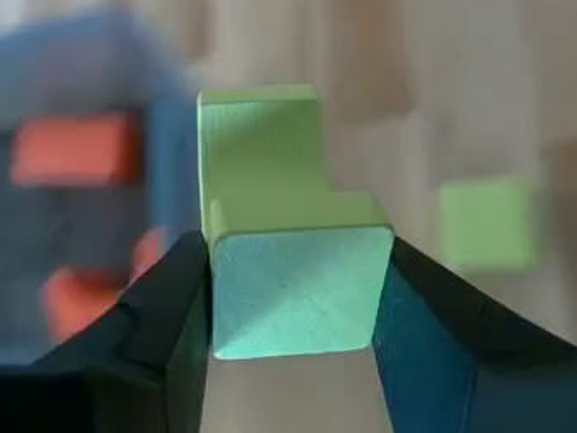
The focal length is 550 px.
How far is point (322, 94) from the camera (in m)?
0.25
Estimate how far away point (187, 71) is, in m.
0.27
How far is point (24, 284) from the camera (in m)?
0.29
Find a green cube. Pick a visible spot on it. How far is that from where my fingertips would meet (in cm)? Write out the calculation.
Where the fingertips would meet: at (290, 263), depth ~ 11.0 cm
Green cube: at (488, 215), depth ~ 19.0 cm
Ahead = object depth - fingertip depth = 19.0 - 11.0 = 8.0 cm
Right of the fingertips ~ 7.7 cm
Down from the fingertips ~ -0.2 cm
Distance = sqrt(ahead**2 + right**2 + down**2) = sqrt(8.0**2 + 7.7**2 + (-0.2)**2) = 11.1 cm
